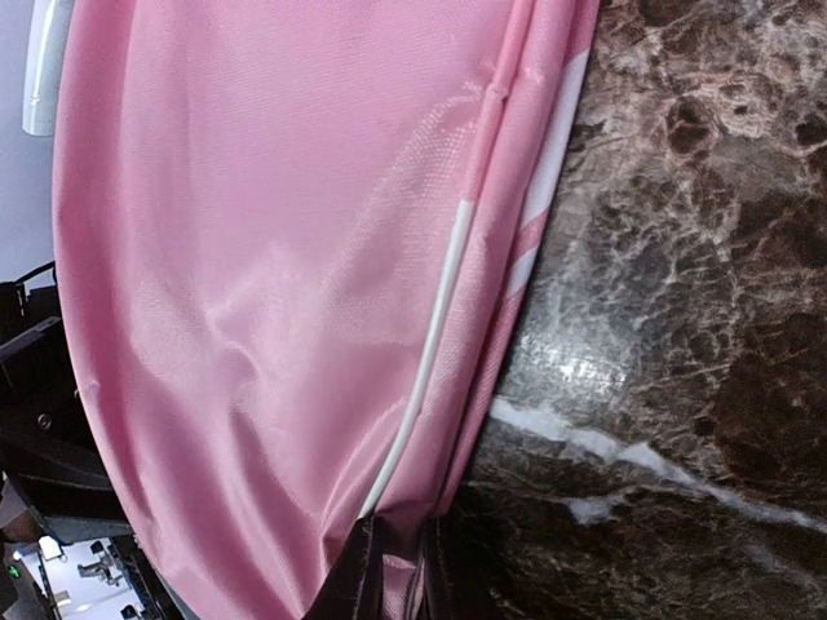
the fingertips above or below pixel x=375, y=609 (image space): above
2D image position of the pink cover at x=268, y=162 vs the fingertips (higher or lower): higher
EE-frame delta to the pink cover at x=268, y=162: left 30 mm, up 78 mm, forward 35 mm
